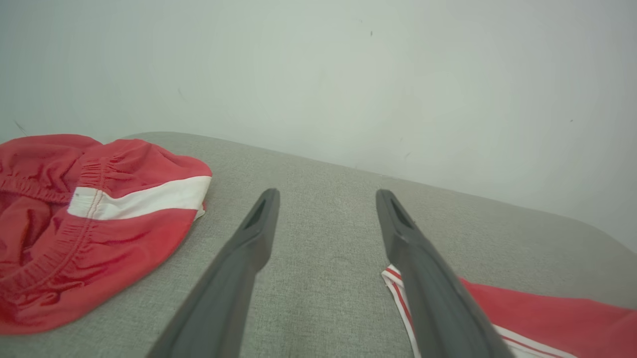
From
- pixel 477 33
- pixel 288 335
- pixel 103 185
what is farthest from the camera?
pixel 477 33

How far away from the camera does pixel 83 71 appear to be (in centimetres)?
53.3

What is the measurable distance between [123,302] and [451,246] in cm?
33.5

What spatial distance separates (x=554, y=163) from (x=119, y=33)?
1.12 meters

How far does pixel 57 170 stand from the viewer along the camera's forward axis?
22.4cm

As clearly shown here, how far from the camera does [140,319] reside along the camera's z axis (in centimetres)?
16.4

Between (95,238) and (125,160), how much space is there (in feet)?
0.26

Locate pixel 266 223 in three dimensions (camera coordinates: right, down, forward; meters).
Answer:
(-0.019, 0.013, 0.088)

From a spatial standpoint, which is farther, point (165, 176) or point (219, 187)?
point (219, 187)

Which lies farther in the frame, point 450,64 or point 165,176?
point 450,64

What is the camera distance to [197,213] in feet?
0.80

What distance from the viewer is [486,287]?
0.25 meters

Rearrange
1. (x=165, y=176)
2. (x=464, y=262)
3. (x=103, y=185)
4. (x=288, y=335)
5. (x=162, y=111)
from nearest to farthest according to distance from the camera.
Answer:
(x=288, y=335), (x=103, y=185), (x=165, y=176), (x=464, y=262), (x=162, y=111)

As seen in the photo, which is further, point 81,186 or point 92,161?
point 92,161

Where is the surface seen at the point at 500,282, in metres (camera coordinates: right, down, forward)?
(0.206, 0.106, 0.266)

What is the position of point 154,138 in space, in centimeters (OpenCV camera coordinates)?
(-27.7, -8.4, 40.0)

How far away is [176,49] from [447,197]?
2.084 ft

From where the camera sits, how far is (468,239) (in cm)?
32.3

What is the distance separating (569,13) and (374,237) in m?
0.67

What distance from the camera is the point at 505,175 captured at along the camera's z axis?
65.7 centimetres

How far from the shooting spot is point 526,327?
0.694 feet

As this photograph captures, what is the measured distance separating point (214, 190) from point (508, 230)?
444 mm

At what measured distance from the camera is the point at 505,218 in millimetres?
415
